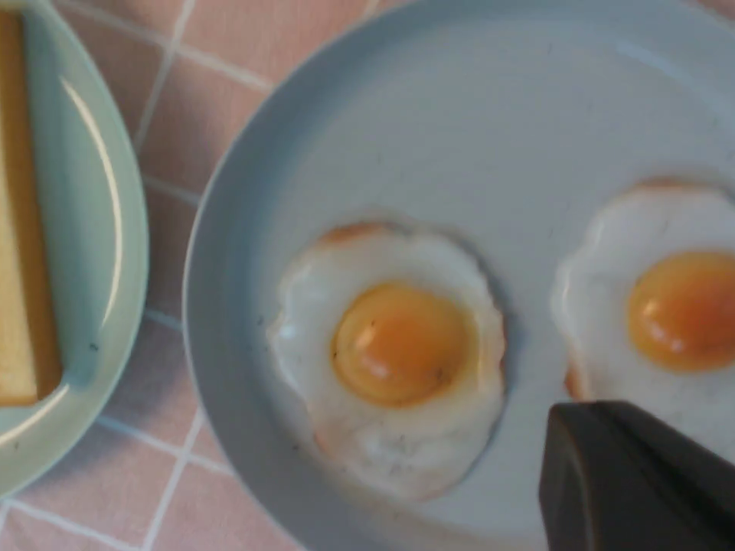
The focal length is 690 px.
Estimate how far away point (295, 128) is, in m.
0.204
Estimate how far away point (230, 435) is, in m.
0.216
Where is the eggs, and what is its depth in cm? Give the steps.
Position in the image: (403, 343)
Endpoints: (332, 232), (462, 476)
Apparent span = √((462 - 332)² + (476 - 232)²) = 276 px
True span ≈ 8.7 cm
Depth = focal length · true span / apparent span = 690 · 8.7 / 276 = 21.7 cm
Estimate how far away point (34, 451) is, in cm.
21.9
